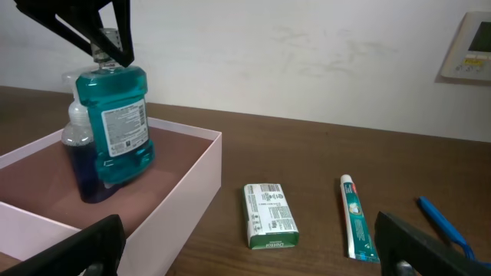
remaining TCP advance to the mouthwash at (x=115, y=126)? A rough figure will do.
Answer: Looks like 178 millimeters.
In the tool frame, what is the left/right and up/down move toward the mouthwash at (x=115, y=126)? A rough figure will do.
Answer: In the tool frame, pointing the fingers straight at the mouthwash at (x=115, y=126) calls for a shift of 141 millimeters to the left and 30 millimeters down.
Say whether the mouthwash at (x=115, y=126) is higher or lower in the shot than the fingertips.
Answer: The mouthwash at (x=115, y=126) is higher in the shot.
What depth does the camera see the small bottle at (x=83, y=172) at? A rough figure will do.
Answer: Its depth is about 306 millimeters.
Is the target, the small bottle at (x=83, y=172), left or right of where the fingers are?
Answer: Going by the photo, left.
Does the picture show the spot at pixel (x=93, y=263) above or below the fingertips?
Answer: The spot at pixel (x=93, y=263) appears below the fingertips in the picture.
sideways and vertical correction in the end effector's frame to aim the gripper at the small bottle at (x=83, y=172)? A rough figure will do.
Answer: Shift 200 millimeters to the left and 96 millimeters down.
